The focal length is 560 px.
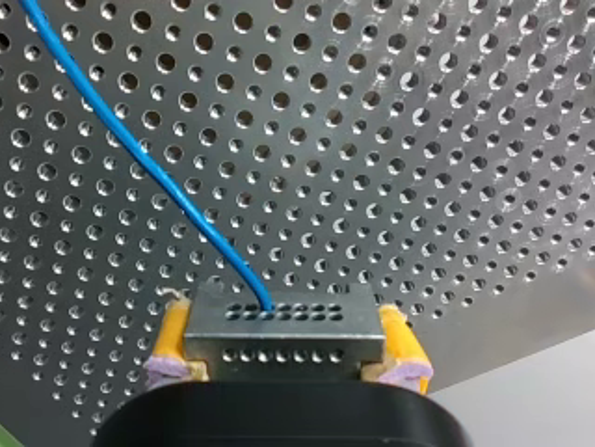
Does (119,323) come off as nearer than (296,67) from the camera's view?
No

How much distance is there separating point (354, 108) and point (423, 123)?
38 mm

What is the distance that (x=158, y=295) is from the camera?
324 mm

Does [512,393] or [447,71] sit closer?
[447,71]

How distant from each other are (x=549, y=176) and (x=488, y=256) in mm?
57

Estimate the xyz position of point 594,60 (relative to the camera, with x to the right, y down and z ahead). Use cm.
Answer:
(14.6, -8.0, 28.5)

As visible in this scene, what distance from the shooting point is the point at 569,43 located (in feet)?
0.926

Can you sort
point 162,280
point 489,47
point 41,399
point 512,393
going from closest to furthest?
point 489,47 < point 162,280 < point 41,399 < point 512,393

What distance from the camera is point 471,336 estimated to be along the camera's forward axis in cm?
37.1

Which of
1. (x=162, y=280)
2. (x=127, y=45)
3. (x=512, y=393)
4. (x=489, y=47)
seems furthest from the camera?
(x=512, y=393)

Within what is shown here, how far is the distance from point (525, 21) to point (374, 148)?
9.0 cm

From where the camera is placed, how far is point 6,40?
24.9 cm

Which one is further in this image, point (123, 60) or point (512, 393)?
point (512, 393)

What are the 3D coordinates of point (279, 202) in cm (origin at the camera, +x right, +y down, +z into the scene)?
(-1.0, -1.2, 30.3)

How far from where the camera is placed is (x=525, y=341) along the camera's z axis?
0.380 meters

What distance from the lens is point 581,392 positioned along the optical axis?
41.8 cm

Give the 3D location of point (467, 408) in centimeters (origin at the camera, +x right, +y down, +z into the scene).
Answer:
(12.5, 13.6, 41.3)

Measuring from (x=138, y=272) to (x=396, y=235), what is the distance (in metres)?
0.149

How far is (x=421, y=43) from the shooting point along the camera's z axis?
270mm

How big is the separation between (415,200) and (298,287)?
0.085 metres

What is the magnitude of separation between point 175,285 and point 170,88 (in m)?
0.116

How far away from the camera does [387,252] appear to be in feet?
1.079

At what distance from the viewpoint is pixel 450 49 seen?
0.897 ft
